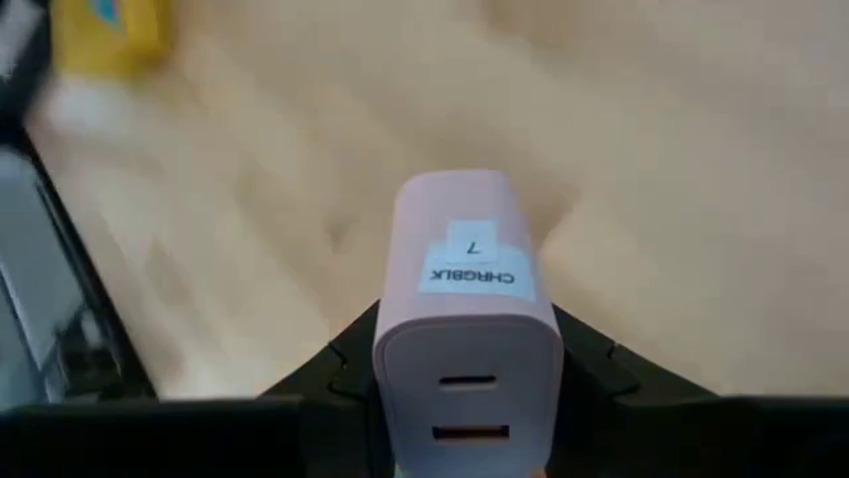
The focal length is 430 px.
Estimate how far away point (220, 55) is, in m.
0.436
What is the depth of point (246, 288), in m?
0.371
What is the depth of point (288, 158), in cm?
37.1
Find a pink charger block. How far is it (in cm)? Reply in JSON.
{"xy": [463, 323], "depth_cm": 6.2}
